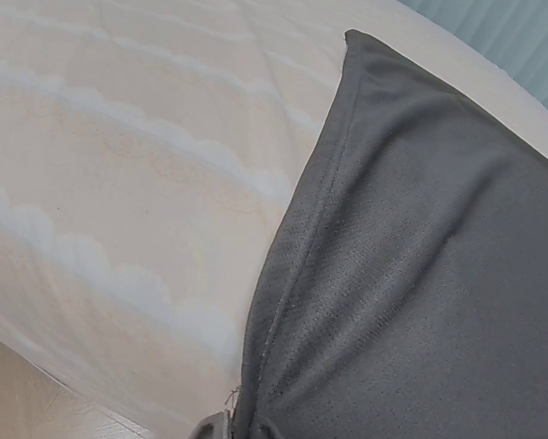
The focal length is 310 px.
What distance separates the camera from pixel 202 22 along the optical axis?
0.263m

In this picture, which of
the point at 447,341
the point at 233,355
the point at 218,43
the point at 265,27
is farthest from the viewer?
the point at 265,27

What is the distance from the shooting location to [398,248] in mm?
159

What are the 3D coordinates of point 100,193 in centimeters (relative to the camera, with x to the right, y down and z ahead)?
(-7.5, -1.3, 12.2)

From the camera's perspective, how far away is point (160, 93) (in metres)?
0.172

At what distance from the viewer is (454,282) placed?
6.44 inches

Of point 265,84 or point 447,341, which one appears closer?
point 447,341

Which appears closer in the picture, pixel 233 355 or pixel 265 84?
pixel 233 355

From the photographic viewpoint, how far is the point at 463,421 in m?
0.122

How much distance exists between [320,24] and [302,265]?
36.3 centimetres

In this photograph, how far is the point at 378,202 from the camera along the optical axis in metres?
0.174

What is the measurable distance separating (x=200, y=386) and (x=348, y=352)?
0.209 ft

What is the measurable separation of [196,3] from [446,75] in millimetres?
389

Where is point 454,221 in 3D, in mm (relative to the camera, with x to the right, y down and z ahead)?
(119, -1, 190)

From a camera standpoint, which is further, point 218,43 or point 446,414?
point 218,43

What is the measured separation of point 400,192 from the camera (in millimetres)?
186

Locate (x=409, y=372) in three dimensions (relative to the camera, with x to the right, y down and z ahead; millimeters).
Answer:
(64, 67, 125)

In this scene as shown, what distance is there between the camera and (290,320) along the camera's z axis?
11.9 centimetres

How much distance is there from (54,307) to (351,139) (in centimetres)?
19.2

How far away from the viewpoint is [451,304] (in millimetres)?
154

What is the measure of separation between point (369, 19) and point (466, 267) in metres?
0.533

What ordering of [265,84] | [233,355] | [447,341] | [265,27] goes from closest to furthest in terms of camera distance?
[233,355] → [447,341] → [265,84] → [265,27]

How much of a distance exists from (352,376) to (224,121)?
146mm
